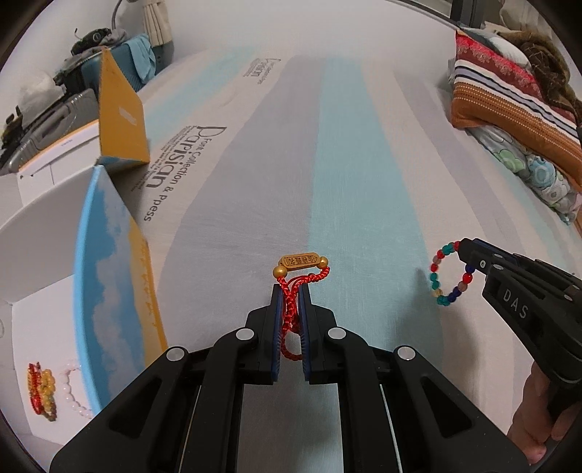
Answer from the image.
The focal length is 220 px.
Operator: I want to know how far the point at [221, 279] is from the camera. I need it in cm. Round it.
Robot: Around 21cm
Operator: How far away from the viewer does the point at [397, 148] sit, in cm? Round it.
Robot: Around 39cm
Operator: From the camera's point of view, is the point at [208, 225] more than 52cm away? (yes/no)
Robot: No
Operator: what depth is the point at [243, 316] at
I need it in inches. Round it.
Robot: Around 7in
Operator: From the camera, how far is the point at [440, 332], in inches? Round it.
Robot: Around 7in
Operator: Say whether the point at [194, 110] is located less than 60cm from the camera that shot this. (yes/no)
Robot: Yes
